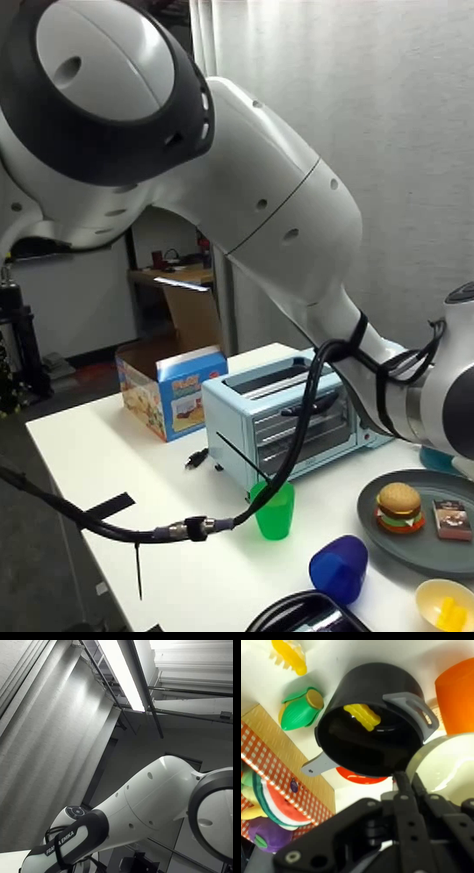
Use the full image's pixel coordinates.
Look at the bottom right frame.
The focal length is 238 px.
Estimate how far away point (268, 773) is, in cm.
31.5
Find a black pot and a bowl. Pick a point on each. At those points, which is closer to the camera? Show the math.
Black pot: at (360, 745), depth ≈ 32.4 cm
Bowl: at (465, 766), depth ≈ 19.5 cm
Depths: 19.5 < 32.4
Closer to the camera: bowl
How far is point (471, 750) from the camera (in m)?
0.189
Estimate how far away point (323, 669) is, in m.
0.293
